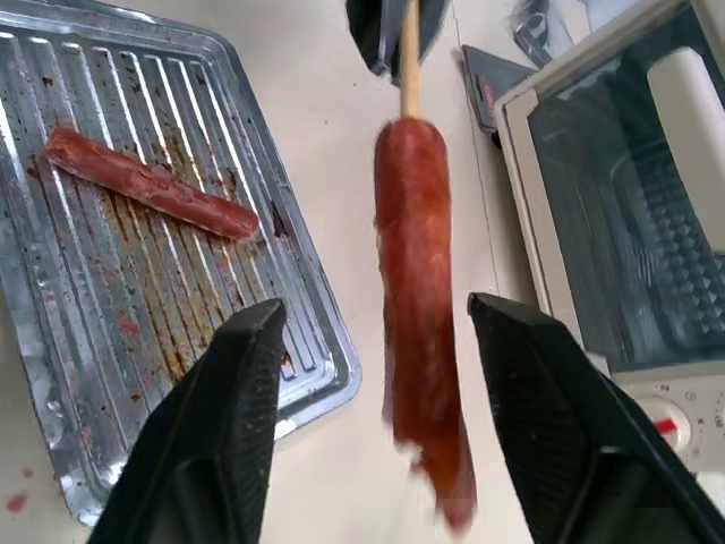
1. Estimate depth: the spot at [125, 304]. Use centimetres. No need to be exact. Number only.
19
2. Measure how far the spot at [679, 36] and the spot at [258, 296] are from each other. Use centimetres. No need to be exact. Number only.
32
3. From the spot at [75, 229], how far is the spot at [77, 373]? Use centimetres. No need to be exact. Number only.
6
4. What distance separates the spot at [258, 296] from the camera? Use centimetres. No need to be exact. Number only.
23
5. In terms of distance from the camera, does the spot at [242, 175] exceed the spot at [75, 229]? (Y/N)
Y
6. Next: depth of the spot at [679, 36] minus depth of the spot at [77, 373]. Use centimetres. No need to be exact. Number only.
13
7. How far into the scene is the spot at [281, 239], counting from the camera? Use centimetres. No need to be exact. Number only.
25
